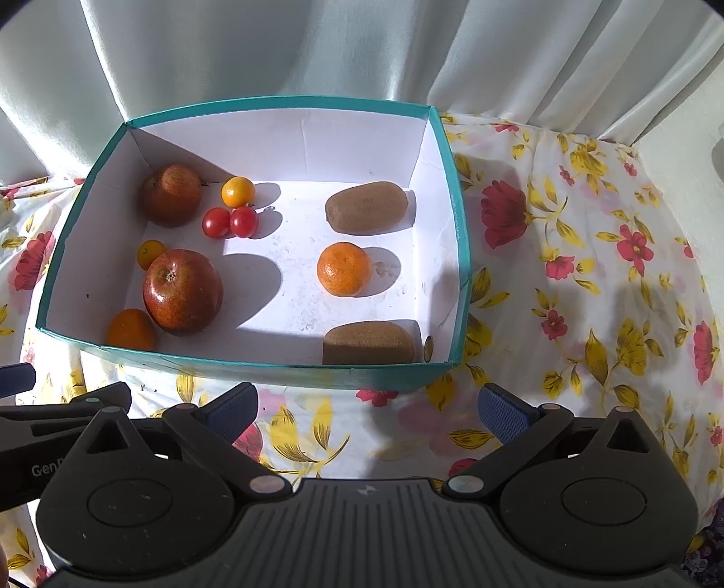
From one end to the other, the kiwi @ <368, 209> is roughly 74 millimetres.
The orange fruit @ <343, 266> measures 44 millimetres across.
